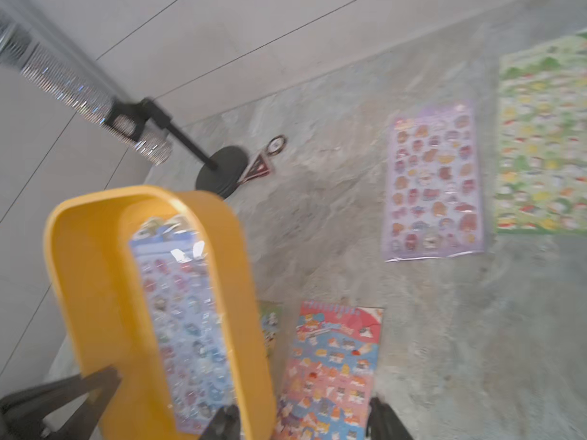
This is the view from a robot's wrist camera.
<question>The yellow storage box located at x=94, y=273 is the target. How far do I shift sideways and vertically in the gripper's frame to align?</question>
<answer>Left 197 mm, down 78 mm</answer>
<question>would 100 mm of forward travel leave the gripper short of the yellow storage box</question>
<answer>Yes</answer>
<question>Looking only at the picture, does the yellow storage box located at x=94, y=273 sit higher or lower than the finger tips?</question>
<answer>Higher</answer>
